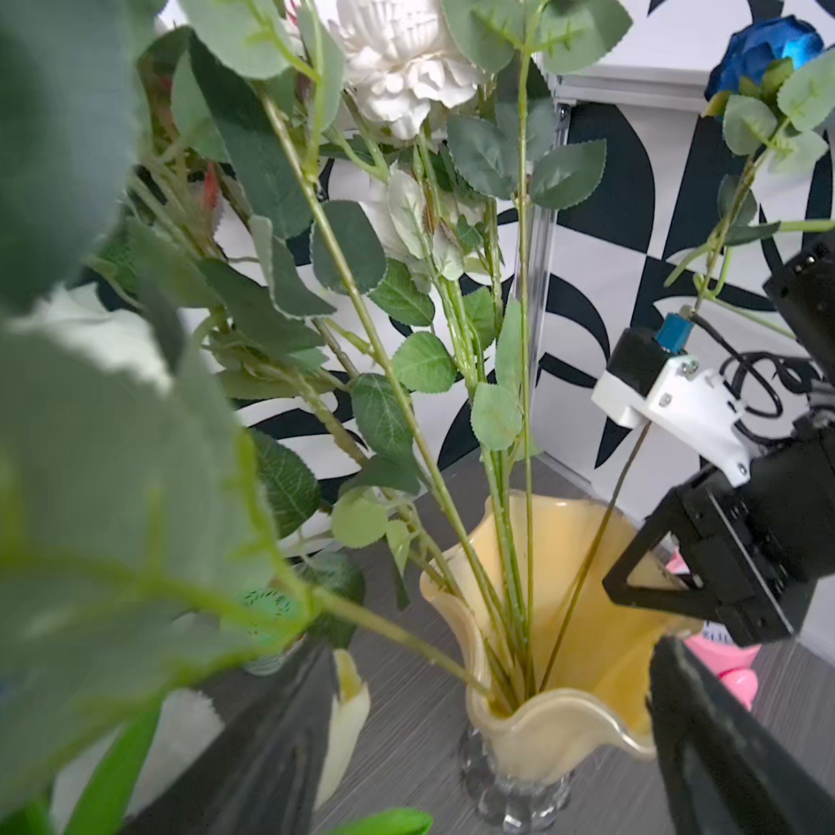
If this photo were flipped vertically, top to bottom, would the yellow vase be on the right or left side of the blue bloom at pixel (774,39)?
a) left
b) right
Answer: a
If a card slides sideways across the lens and the blue bloom is still visible after the yellow vase is hidden, which side did the card come from, left or right?
a) right
b) left
Answer: b
To centre the leaf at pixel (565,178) in the next shot, should the wrist yaw left or right?
a) right
b) left
Answer: a
Suppose the leaf gets flicked horizontally so it crosses the whole picture before leaving. Does it go left or right?
a) right
b) left
Answer: b
